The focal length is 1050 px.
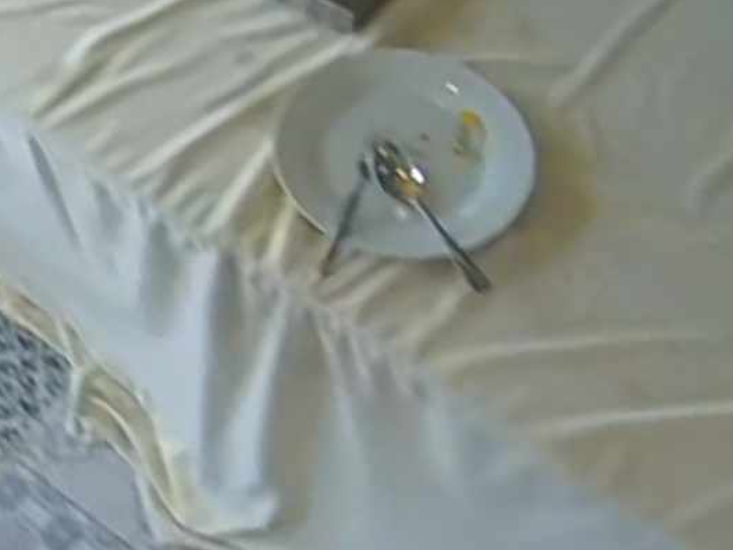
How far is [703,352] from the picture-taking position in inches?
35.40

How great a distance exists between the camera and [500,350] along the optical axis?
869 mm

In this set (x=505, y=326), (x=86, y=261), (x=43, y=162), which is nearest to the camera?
(x=505, y=326)

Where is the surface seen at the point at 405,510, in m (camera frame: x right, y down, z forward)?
(0.040, 0.257, 1.154)

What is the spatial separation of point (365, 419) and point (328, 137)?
0.276 meters

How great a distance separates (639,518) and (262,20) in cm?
57.4

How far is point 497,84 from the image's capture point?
1006 millimetres

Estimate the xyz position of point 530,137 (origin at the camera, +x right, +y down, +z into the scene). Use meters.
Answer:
(0.143, -0.123, 0.978)

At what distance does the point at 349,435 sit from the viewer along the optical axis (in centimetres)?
108.5

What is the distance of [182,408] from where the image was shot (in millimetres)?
1478

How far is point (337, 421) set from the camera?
1074 millimetres

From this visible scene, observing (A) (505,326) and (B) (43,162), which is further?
(B) (43,162)

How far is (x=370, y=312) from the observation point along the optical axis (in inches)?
33.99

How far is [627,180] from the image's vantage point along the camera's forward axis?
0.995 m

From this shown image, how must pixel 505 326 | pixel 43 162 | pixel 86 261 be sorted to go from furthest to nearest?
1. pixel 86 261
2. pixel 43 162
3. pixel 505 326

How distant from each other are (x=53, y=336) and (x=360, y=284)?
0.905m

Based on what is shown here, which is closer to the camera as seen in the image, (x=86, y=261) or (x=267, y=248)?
(x=267, y=248)

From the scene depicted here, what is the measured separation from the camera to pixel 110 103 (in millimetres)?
986

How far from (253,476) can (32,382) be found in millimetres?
449

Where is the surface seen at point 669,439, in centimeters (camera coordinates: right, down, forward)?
(23.1, 12.8, 85.1)

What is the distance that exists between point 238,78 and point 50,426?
75.5cm

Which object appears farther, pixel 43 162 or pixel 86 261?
pixel 86 261

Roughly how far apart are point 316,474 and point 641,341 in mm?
471
